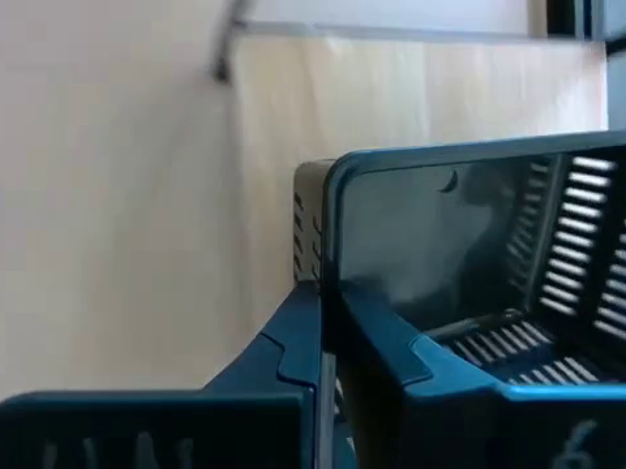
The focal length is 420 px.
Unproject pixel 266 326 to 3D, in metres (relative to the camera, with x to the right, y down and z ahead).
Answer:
(-0.009, 0.017, 0.078)

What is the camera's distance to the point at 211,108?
0.692ft

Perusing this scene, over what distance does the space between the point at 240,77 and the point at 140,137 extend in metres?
0.059

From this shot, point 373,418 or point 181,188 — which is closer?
point 373,418

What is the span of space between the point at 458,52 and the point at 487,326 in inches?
5.48

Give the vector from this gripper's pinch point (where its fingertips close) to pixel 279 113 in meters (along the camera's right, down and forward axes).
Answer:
(-0.021, -0.072, 0.079)

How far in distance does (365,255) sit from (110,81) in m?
0.143

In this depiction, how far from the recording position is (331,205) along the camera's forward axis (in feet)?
0.329

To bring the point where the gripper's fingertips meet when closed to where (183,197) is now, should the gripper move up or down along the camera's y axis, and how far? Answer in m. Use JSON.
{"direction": "up", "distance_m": 0.037}

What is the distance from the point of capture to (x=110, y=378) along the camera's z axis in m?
0.201

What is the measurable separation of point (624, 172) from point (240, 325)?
19.7cm

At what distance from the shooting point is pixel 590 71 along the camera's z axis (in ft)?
0.811

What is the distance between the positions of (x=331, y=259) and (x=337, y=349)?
0.021m

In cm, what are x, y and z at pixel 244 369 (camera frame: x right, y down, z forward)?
(-1.0, 2.0, 6.3)

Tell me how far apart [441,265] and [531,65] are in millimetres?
124

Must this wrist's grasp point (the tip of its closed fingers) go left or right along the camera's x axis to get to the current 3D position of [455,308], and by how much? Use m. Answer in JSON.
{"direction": "right", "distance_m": 0.065}

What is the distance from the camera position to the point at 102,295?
0.649 feet

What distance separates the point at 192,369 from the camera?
0.215 m

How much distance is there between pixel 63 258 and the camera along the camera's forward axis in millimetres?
191

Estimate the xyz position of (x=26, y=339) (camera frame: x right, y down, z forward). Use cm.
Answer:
(-13.1, 4.8, 18.8)

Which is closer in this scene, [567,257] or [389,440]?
[389,440]

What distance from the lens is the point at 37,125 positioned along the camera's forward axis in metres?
0.184

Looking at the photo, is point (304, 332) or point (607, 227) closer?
point (304, 332)

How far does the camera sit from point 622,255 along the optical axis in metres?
0.201

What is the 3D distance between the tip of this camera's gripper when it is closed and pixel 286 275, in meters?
0.097
